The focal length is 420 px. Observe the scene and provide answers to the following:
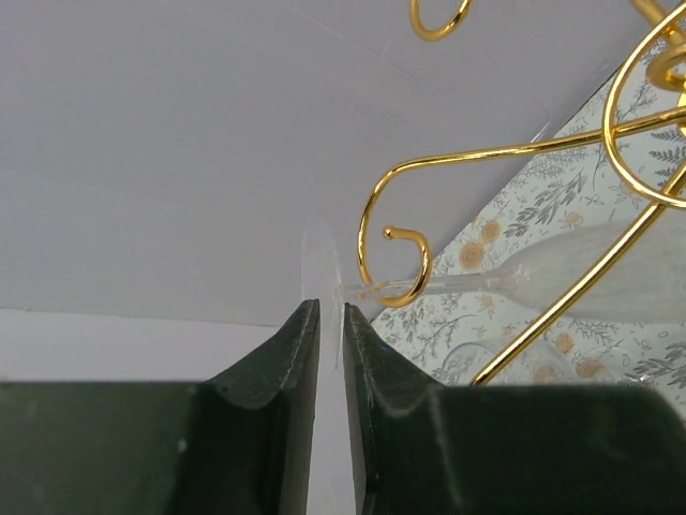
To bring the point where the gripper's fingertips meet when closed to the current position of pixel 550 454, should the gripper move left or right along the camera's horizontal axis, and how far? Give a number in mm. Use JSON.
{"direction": "right", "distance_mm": 17}

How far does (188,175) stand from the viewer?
41.8 centimetres

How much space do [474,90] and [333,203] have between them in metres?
0.191

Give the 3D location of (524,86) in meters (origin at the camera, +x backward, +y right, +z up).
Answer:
(-0.439, 0.200, 0.184)

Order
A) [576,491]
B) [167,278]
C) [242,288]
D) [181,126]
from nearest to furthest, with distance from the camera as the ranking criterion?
[576,491], [181,126], [167,278], [242,288]

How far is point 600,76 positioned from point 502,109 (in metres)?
0.107

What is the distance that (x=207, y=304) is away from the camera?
1.875 feet

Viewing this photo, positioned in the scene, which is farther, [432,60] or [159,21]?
[432,60]

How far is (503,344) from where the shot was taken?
49.4cm

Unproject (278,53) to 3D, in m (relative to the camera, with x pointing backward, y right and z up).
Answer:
(-0.353, -0.048, 0.175)

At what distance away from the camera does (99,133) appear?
364 mm

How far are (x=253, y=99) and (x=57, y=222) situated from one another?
23.5 cm

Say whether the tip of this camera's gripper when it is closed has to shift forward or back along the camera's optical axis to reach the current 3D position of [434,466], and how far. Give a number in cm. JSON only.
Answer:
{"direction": "back", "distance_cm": 11.4}

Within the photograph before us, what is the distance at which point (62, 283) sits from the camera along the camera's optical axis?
475 millimetres

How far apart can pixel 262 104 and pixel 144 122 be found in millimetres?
105

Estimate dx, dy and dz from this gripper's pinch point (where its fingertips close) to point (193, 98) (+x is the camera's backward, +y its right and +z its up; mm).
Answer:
(-213, -121, 159)

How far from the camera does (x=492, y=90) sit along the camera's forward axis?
0.433 m

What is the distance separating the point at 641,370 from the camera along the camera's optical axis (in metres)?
0.372

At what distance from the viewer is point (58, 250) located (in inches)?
17.40

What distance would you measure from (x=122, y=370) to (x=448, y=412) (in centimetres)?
55.0

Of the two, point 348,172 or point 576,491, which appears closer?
point 576,491

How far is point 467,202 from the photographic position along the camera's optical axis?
0.552 meters

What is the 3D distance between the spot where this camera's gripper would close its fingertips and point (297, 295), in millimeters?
464

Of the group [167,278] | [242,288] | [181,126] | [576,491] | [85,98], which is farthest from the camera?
[242,288]

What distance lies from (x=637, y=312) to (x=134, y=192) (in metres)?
0.492

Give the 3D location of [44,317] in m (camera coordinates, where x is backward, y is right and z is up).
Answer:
(-0.493, -0.344, -0.066)

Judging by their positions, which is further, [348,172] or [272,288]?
[272,288]
